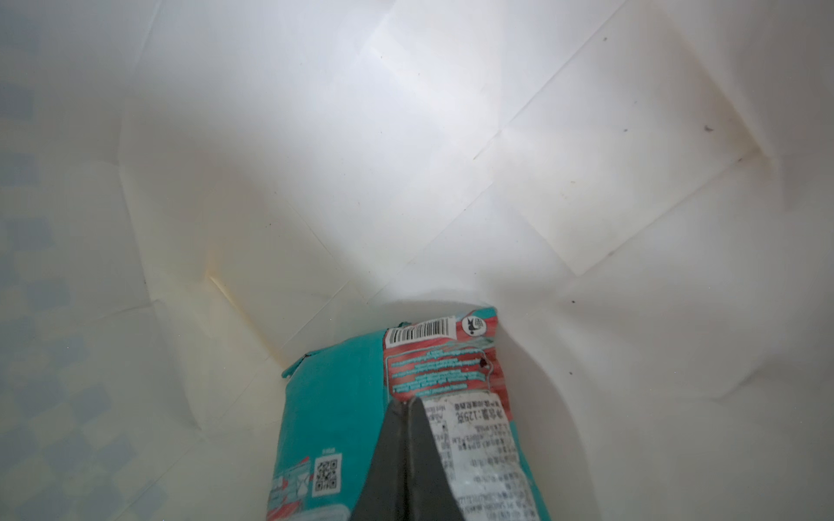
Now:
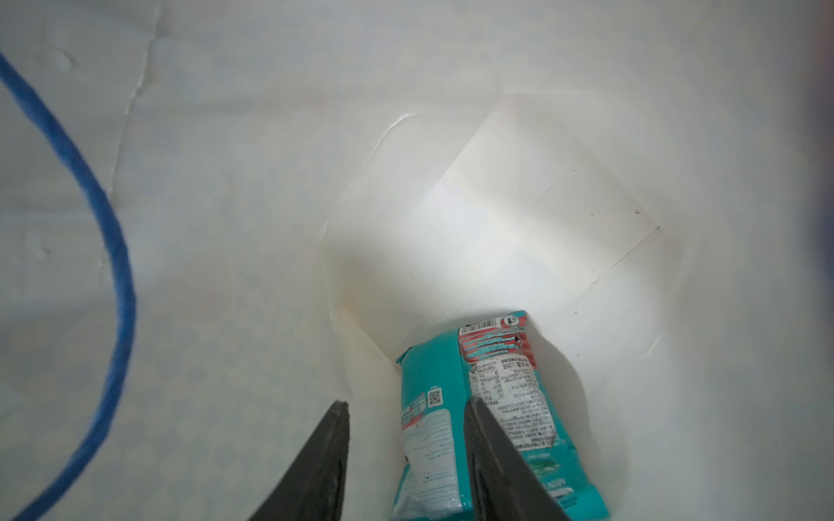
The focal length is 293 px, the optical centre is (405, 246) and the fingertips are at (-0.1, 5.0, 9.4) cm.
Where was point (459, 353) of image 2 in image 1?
[382, 382]
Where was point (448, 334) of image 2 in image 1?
[368, 339]
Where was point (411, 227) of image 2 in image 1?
[309, 135]
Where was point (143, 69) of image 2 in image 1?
out of view
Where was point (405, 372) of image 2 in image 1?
[289, 405]
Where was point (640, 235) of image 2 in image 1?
[708, 170]
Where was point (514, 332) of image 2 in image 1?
[478, 350]
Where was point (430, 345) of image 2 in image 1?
[336, 358]
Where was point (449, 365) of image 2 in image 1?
[362, 407]
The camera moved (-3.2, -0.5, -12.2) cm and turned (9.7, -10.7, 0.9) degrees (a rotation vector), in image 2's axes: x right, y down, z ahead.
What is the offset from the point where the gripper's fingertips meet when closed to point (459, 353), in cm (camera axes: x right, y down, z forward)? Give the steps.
In image 1: (382, 382)
Lens distortion: small
Without the rotation = (382, 382) rotated by (-9.7, 10.7, -0.9) degrees = (440, 449)
Disparity in y = 449 - 353 = 96 px
Pixels from centre = 449 - 246 = 203 px
Depth = (focal length · move down - pixels from centre · move ahead) / disparity = (293 · (-0.5) - 203 · (-12.2)) / 96 = (-146.5 - (-2476.6)) / 96 = 2330.1 / 96 = 24.3 cm
Right of the camera ≈ 4.5 cm
Down from the camera ≈ 8.3 cm
From the fingertips = (right, down, depth) - fingertips = (4.5, 8.3, 24.3) - (-0.1, 5.0, 9.4) = (4.6, 3.3, 14.9) cm
Would the fingertips close on that exact spot? no
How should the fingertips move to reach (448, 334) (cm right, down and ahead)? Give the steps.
In image 1: (368, 339)
Lens distortion: small
Without the rotation = (368, 339) rotated by (-9.7, 10.7, -0.9) degrees = (424, 397)
Disparity in y = 397 - 334 = 63 px
Pixels from centre = 397 - 246 = 151 px
Depth = (focal length · move down - pixels from centre · move ahead) / disparity = (293 · (-0.5) - 151 · (-12.2)) / 63 = (-146.5 - (-1842.2)) / 63 = 1695.7 / 63 = 26.9 cm
Right of the camera ≈ 4.0 cm
Down from the camera ≈ 7.5 cm
From the fingertips = (right, down, depth) - fingertips = (4.0, 7.5, 26.9) - (-0.1, 5.0, 9.4) = (4.1, 2.5, 17.5) cm
Would the fingertips close on that exact spot? no
